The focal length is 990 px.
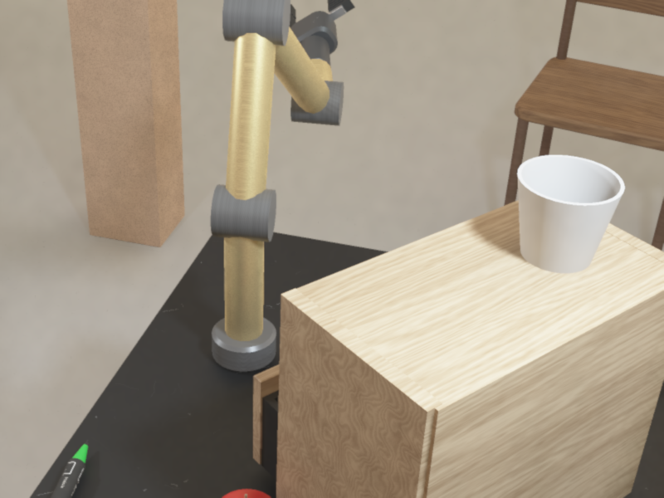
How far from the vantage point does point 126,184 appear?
2588mm

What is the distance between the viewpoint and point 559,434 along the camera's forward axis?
836 mm

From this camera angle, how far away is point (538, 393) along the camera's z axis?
2.553 ft

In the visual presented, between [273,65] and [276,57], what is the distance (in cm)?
5.1

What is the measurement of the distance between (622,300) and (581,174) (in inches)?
4.79

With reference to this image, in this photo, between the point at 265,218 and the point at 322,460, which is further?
the point at 265,218

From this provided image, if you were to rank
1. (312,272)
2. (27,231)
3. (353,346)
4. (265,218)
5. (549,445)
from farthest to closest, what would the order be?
1. (27,231)
2. (312,272)
3. (265,218)
4. (549,445)
5. (353,346)

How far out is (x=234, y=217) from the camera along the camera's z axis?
1.033 m

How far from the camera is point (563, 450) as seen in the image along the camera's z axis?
2.803 feet

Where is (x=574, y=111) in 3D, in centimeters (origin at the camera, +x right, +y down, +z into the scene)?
(59.4, -33.6, 242.8)

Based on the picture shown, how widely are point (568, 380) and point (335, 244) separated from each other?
61.5 centimetres

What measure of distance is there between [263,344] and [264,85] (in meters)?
0.295

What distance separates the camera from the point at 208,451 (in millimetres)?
1022

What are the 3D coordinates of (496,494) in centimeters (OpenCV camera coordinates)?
(13.5, 20.0, 81.2)

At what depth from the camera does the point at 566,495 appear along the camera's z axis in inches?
35.56

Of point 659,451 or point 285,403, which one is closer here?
point 285,403

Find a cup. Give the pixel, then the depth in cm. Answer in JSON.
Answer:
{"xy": [563, 223], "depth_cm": 81.6}

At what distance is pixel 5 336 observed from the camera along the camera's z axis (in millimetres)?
2314
